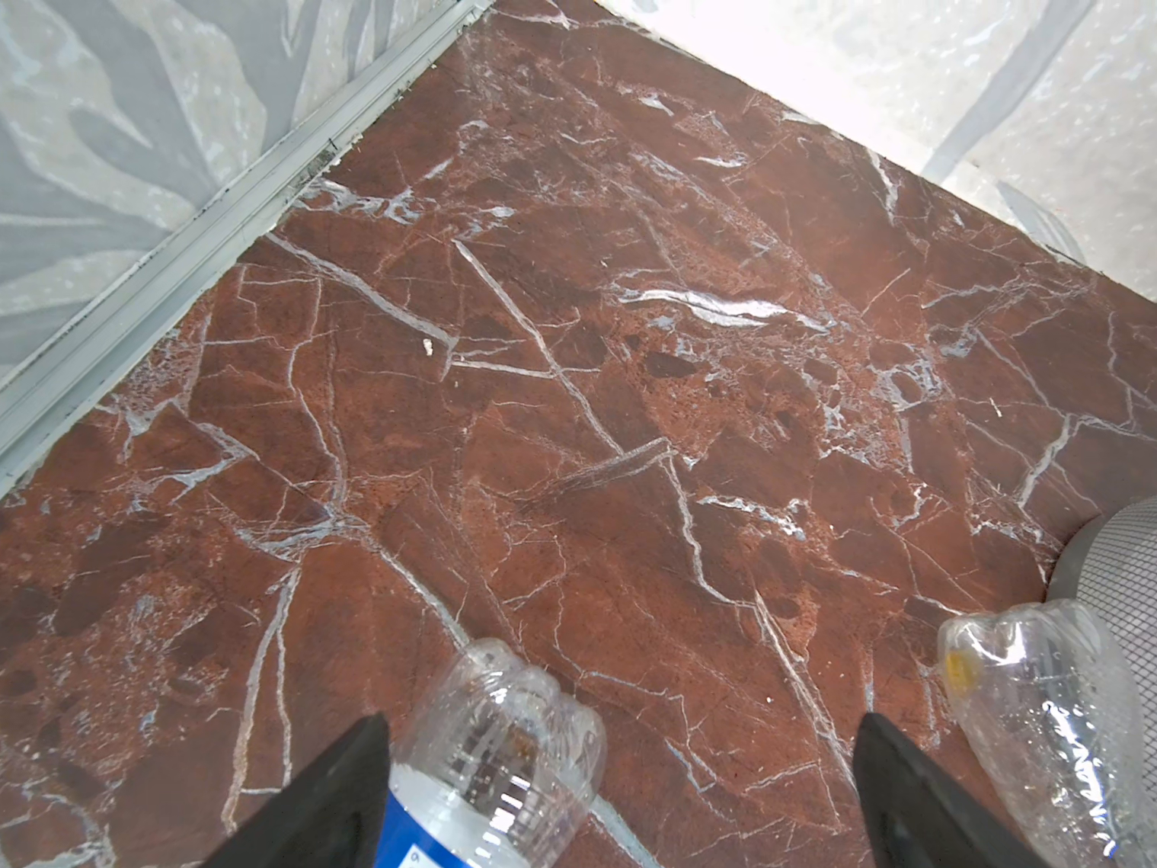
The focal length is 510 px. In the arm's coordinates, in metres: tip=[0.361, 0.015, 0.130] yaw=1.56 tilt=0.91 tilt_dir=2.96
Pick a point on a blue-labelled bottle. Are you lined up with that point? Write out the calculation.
Blue-labelled bottle: pixel (476, 776)
Where the gripper would land if it went straight down: (566, 734)
Gap right in the picture ≈ -0.026 m
Gap up in the picture ≈ -0.009 m
Picture right, in the arm's axes = (cos(yaw), sin(yaw)) = (cos(1.56), sin(1.56)) = (0.011, 1.000)
Picture up, in the arm's axes = (-sin(yaw), cos(yaw)) = (-1.000, 0.011)
Move = gap right × picture right + gap up × picture up = -0.026 × (0.011, 1.000) + (-0.009) × (-1.000, 0.011) = (0.009, -0.026) m
Target = tip + move = (0.361, 0.015) + (0.009, -0.026) = (0.370, -0.011) m
Length of the move = √(0.009² + (-0.026)²) = 0.028 m
Lined up (within 0.02 m)? 0.028 ≥ 0.02, so no
